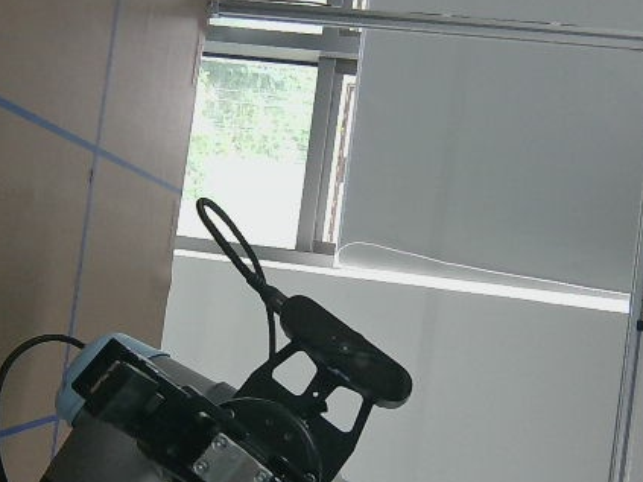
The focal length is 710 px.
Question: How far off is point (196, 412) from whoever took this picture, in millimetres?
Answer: 317 millimetres

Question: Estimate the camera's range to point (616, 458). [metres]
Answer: 1.24 metres

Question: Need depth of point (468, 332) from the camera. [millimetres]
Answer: 2415 millimetres

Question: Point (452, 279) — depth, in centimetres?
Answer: 245 centimetres

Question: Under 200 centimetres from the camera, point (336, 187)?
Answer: no

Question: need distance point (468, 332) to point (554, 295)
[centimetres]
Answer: 31 centimetres

